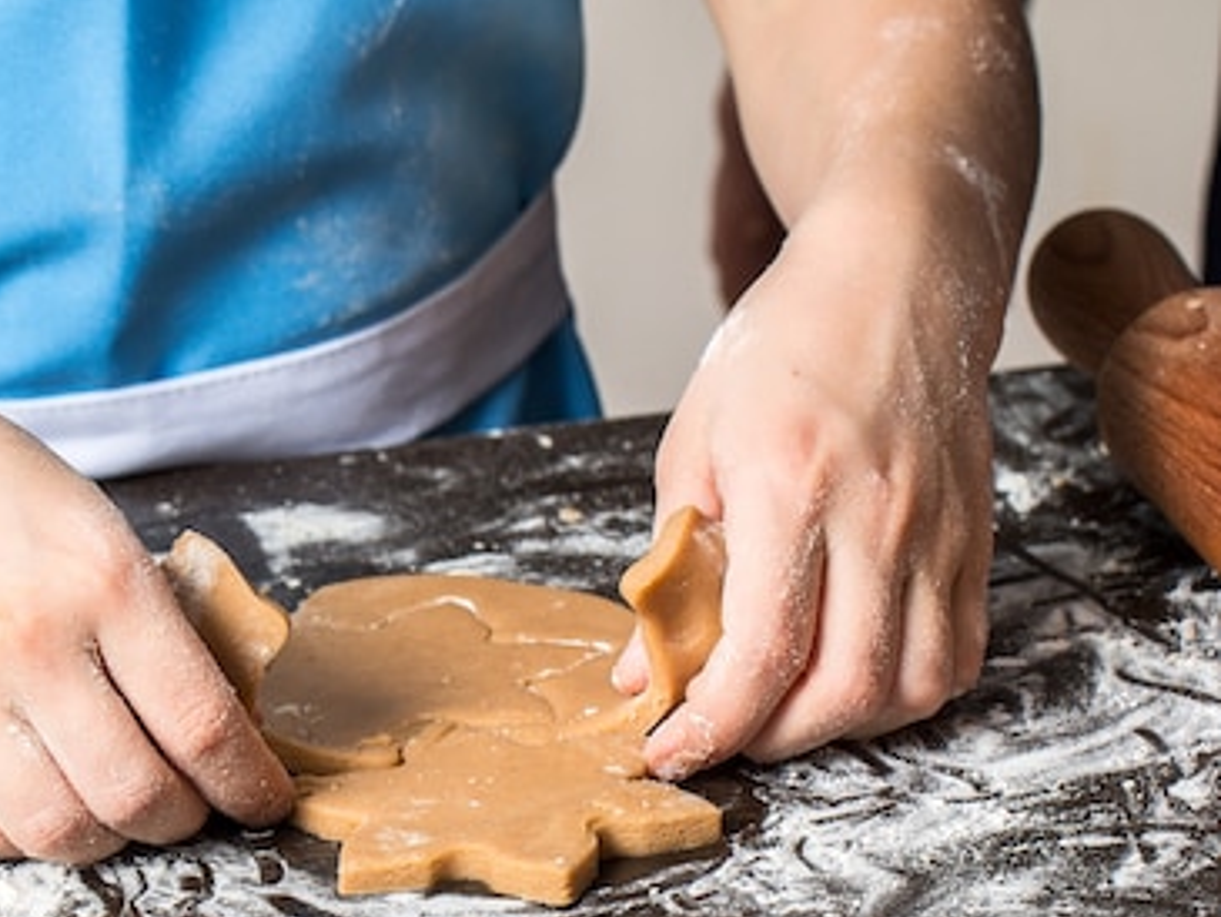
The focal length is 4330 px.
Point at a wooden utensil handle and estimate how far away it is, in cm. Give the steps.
Pixel: (1098, 279)
Edges: (1042, 329), (1159, 232)
Apparent size = √((1159 - 1042)² + (329 - 232)²) = 152 px
Actual size ≈ 3.7 cm
Distance = focal length × actual size / apparent size = 4330 × 3.7 / 152 = 105.4 cm
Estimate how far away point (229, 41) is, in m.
0.990
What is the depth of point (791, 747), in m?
0.889
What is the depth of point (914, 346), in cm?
91.4
